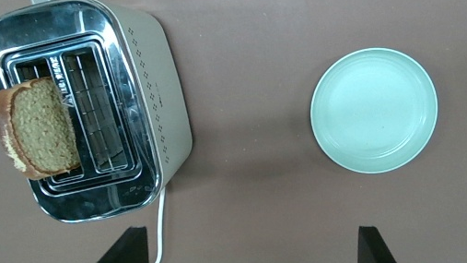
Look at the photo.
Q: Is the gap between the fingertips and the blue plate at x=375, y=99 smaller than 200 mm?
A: No.
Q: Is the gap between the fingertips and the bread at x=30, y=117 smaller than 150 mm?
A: No.
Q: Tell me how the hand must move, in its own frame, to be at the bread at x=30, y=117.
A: 247 mm left, 25 mm up and 208 mm forward.
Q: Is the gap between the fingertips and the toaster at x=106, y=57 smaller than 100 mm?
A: No.
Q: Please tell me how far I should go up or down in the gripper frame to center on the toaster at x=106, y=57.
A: 87 mm up.
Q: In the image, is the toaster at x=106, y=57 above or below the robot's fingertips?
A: Above.
